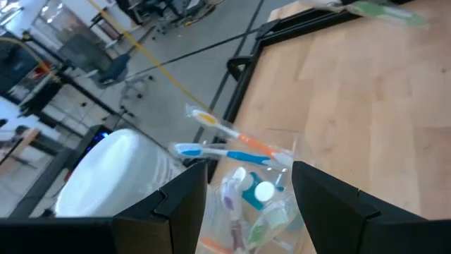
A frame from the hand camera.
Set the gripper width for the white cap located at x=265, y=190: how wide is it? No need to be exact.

I'd say 2 centimeters.

